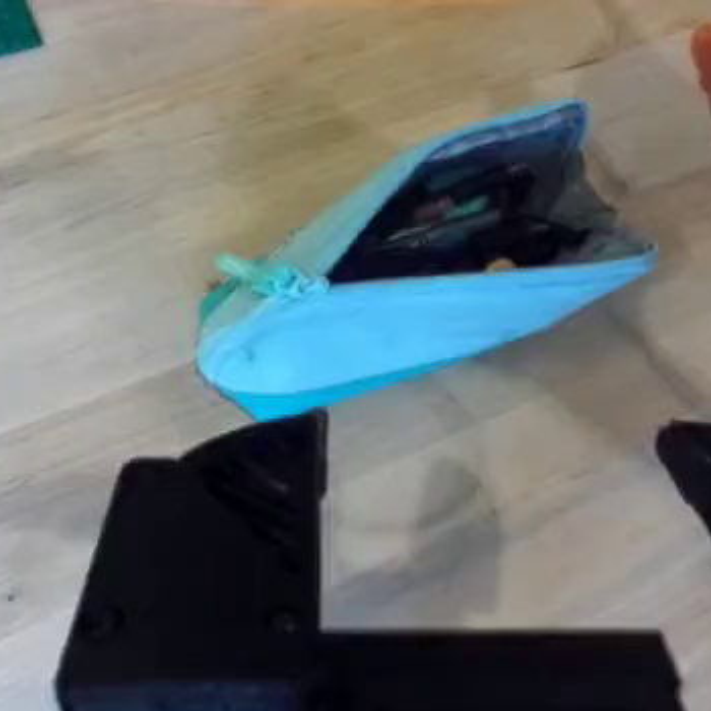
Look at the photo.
<question>Estimate the actual length of the bag at (476, 244).
Options: 2148 mm | 1018 mm | 229 mm | 483 mm</question>
<answer>229 mm</answer>
